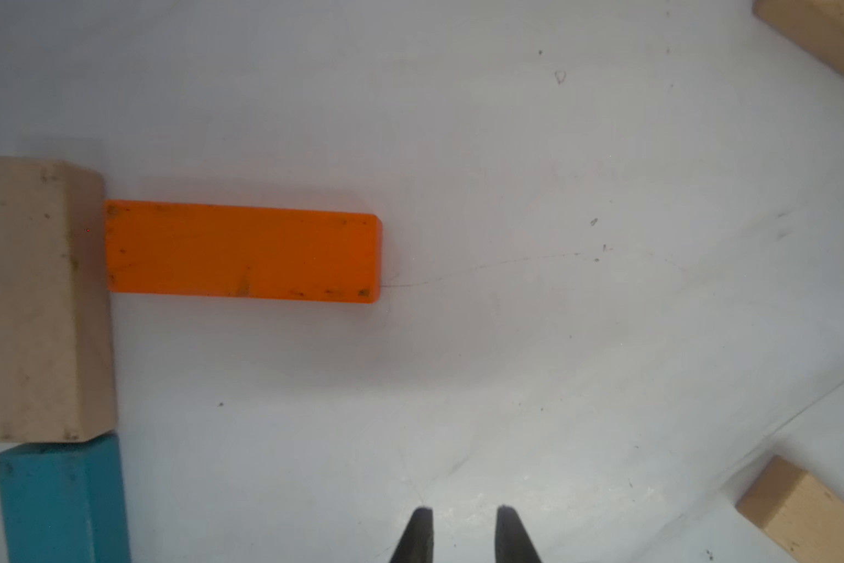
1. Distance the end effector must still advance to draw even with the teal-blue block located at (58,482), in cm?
About 3.0 cm along the axis.
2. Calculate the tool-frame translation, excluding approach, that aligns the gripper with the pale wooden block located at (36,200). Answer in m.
The alignment correction needed for the pale wooden block located at (36,200) in the gripper's own frame is 0.141 m left and 0.067 m up.
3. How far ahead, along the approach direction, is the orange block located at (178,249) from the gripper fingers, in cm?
I'd say 6.0 cm.
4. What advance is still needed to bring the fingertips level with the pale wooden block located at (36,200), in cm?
Approx. 6.2 cm.
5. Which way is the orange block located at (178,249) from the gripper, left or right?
Left for the orange block located at (178,249).
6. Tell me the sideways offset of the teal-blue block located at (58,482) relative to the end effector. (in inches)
Should be 5.6 in left.
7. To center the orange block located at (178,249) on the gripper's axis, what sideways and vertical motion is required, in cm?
In gripper coordinates, pointing the fingers straight at the orange block located at (178,249) calls for a shift of 9.7 cm left and 5.2 cm up.
